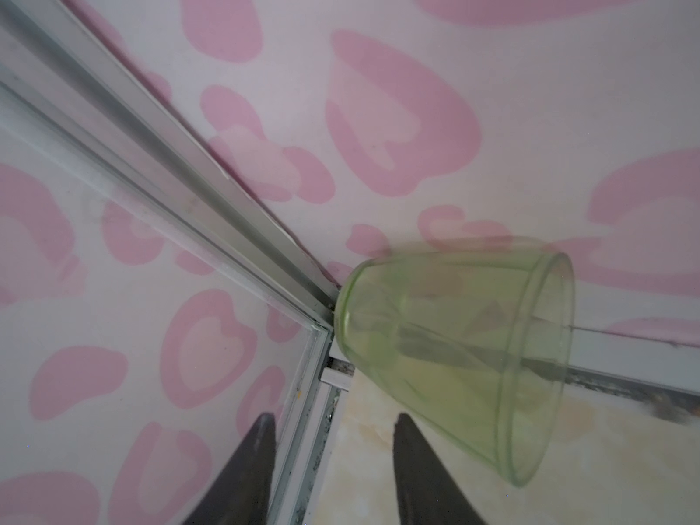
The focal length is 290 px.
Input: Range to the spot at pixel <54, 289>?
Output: 0.126 m.
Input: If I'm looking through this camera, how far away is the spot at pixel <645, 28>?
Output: 0.067 m.
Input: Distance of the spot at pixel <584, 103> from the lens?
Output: 0.082 m.
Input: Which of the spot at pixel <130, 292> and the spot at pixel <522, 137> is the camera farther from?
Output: The spot at pixel <130, 292>.
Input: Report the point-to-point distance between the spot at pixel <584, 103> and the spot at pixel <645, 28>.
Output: 0.017 m.
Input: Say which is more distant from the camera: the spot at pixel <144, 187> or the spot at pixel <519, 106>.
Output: The spot at pixel <144, 187>.
